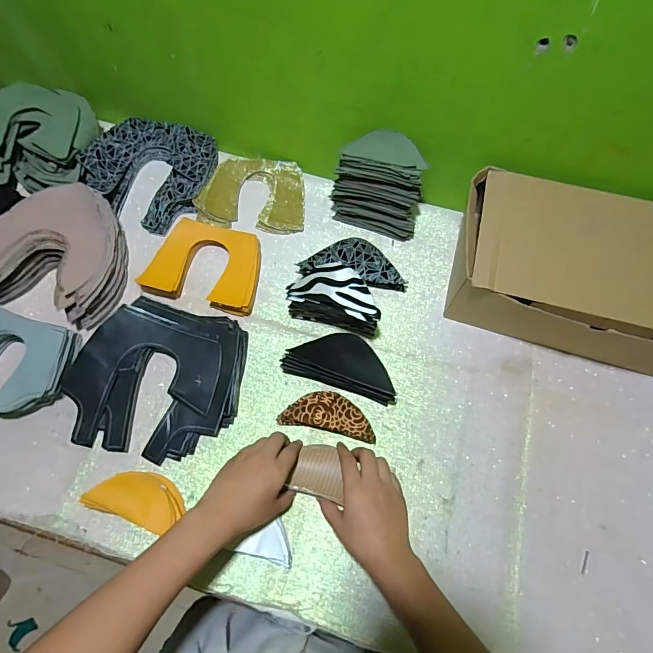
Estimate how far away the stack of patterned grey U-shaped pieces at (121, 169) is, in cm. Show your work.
Endpoints: (77, 155), (195, 209)
Actual size ~ 20.8 cm
Size in pixels = sqrt((195 - 77)**2 + (209 - 155)**2) = 130 px
Focal length ~ 410 px
Depth = focal length * actual size / size in pixels = 410 * 20.8 / 130 = 65.6 cm
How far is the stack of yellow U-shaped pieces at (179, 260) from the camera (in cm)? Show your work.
Endpoints: (136, 279), (252, 307)
Actual size ~ 17.2 cm
Size in pixels = sqrt((252 - 136)**2 + (307 - 279)**2) = 119 px
Depth = focal length * actual size / size in pixels = 410 * 17.2 / 119 = 59.3 cm
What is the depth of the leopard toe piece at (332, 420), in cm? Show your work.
Endpoints: (277, 417), (376, 439)
Actual size ~ 13.0 cm
Size in pixels = sqrt((376 - 277)**2 + (439 - 417)**2) = 101 px
Depth = focal length * actual size / size in pixels = 410 * 13.0 / 101 = 52.8 cm
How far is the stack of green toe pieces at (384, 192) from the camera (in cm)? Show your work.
Endpoints: (391, 130), (370, 231)
Actual size ~ 15.5 cm
Size in pixels = sqrt((391 - 370)**2 + (231 - 130)**2) = 103 px
Depth = focal length * actual size / size in pixels = 410 * 15.5 / 103 = 61.7 cm
